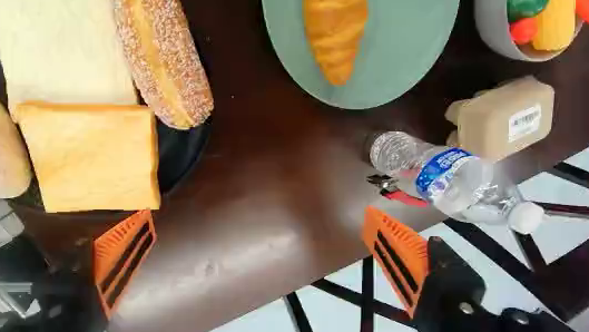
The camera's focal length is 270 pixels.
Kindly provide the distance between the teal plate @ (415,51) and the small carton. Use a full sentence.
Answer: The actual distance between the teal plate @ (415,51) and the small carton is close to 14.5 centimeters.
open gripper how much for the small carton? Use a full sentence.
Answer: For the small carton, the width is 9.3 centimeters.
What's the distance from my viewpoint to the golden croissant? Use a full sentence.
Answer: From the lens, the golden croissant is about 26.6 centimeters away.
Estimate depth: the black plate @ (189,153). Use a full sentence.
Answer: The depth at the black plate @ (189,153) is 30.1 centimeters.
